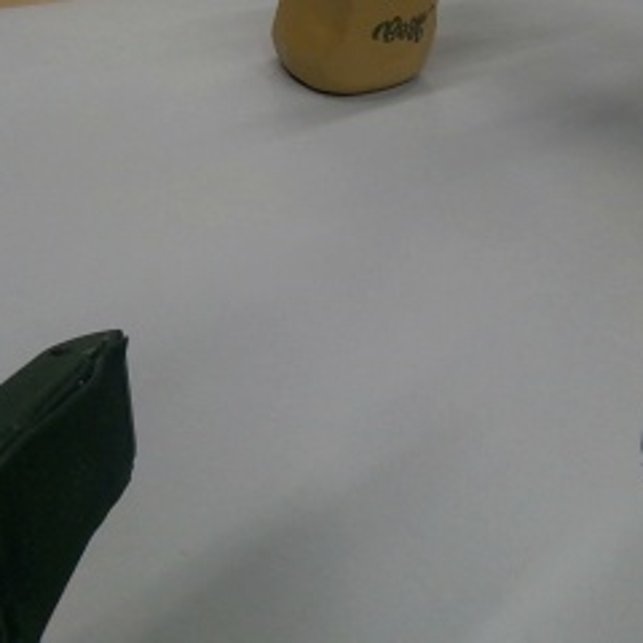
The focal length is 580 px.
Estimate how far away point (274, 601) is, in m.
0.128
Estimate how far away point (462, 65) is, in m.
0.342
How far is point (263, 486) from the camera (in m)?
0.147
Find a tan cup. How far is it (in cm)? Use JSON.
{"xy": [354, 44], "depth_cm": 27.6}
